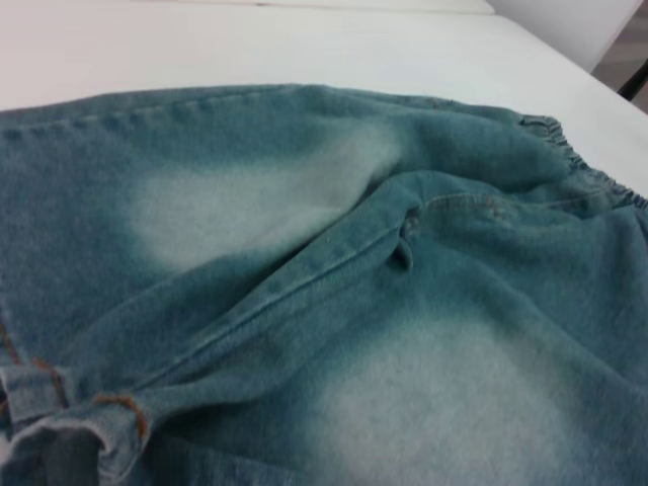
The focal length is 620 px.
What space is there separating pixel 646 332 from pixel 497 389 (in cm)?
13.9

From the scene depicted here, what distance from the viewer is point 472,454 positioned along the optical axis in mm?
278

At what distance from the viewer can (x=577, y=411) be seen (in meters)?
0.321

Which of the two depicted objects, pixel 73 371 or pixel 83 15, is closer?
pixel 73 371

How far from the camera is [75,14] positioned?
422 millimetres

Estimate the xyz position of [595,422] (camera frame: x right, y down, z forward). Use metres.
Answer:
(0.143, 0.091, 0.320)

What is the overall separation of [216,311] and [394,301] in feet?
0.342

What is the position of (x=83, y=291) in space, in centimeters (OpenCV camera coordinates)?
(-9.8, 1.9, 25.9)

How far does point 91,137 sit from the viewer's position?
33.1 cm

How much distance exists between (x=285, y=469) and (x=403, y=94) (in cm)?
39.1

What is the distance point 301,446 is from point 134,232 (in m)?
0.128

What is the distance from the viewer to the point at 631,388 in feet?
1.130

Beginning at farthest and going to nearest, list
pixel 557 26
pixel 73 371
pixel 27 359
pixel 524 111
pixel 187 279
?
pixel 557 26
pixel 524 111
pixel 187 279
pixel 27 359
pixel 73 371

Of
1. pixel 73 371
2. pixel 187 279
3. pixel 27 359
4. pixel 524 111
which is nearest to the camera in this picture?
pixel 73 371

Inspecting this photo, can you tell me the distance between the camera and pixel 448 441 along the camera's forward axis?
0.910ft

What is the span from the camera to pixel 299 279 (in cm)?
27.5

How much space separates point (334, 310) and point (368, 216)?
57 mm

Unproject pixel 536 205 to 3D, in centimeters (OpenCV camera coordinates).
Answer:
(15.5, -2.9, 44.0)

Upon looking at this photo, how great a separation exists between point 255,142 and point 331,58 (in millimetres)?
189

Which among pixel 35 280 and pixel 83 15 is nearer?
pixel 35 280

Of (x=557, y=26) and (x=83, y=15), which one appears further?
(x=557, y=26)

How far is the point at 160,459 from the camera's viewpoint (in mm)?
220

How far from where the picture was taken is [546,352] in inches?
13.59
